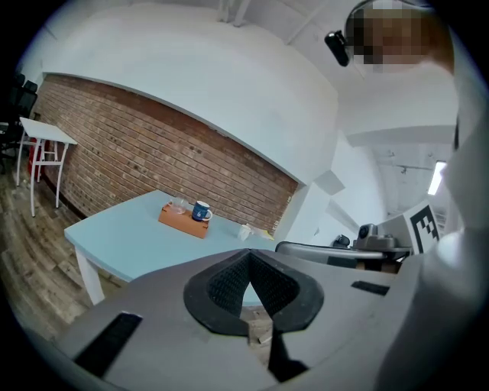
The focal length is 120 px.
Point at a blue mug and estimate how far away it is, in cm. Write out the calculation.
Position in the image: (201, 208)
Opposite edges: (193, 209), (213, 215)
Apparent size = sqrt((213 - 193)^2 + (215 - 209)^2) = 21 px
Real size: about 10.3 cm
Distance from the camera = focal length * real size / apparent size = 120 * 10.3 / 21 = 58.9 cm
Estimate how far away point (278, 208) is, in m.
1.218
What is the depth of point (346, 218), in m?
1.662
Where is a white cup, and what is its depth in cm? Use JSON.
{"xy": [245, 230], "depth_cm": 72.6}
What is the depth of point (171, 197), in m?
0.841
